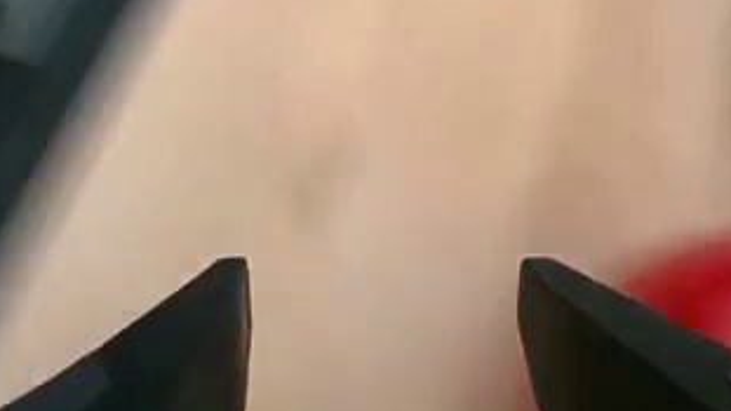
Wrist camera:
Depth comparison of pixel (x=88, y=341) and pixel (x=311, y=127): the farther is pixel (x=311, y=127).
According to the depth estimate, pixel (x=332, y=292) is 17.2 centimeters from the camera.
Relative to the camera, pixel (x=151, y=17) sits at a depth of 18.0 centimeters.
